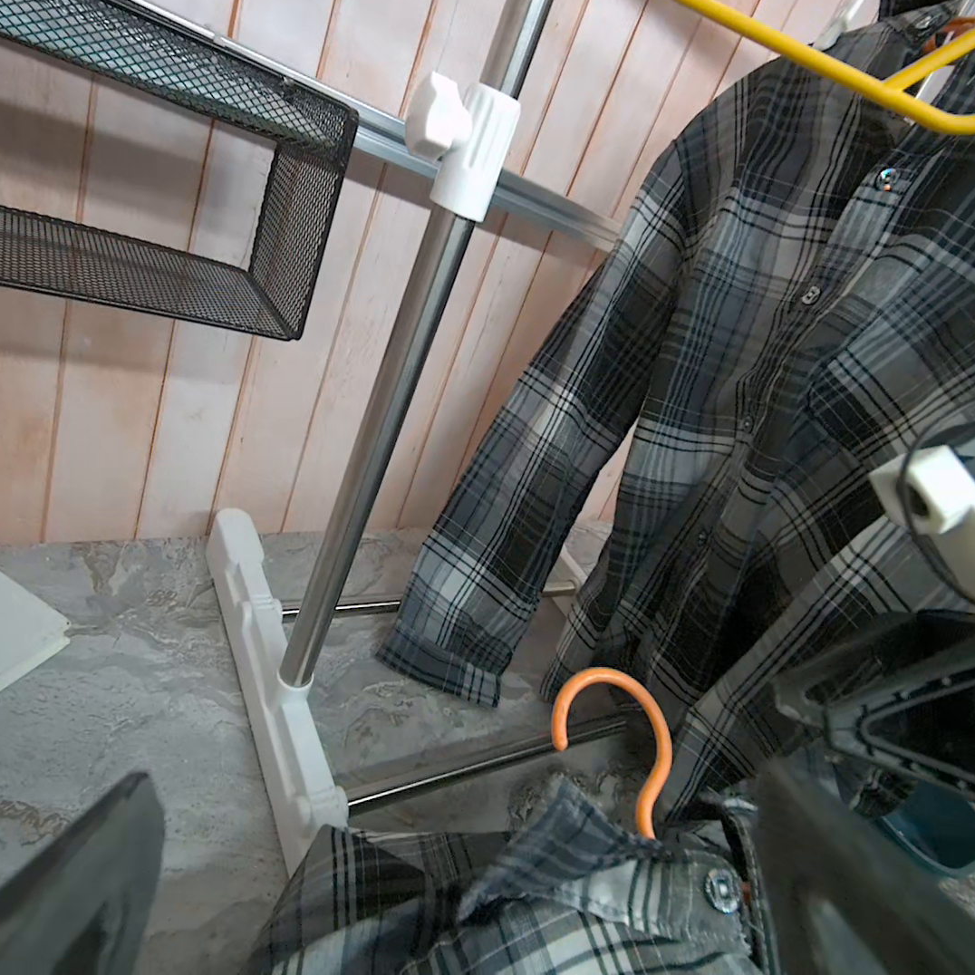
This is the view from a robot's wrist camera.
State which side of the image the shirt at column 575, row 897 should be moved toward to align with the gripper. Answer: Left
Up or down: which image direction moves the gripper away from the shirt at column 575, row 897? Answer: Up
